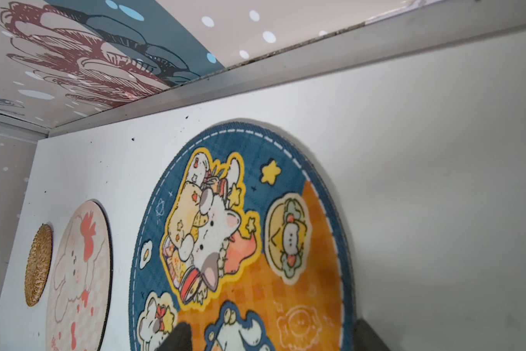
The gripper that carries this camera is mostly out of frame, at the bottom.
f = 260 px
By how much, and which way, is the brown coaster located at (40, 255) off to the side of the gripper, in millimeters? left by 337 millimeters
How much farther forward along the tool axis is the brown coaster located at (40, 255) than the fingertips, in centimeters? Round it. 23 centimeters
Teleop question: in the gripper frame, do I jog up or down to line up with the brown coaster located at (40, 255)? down
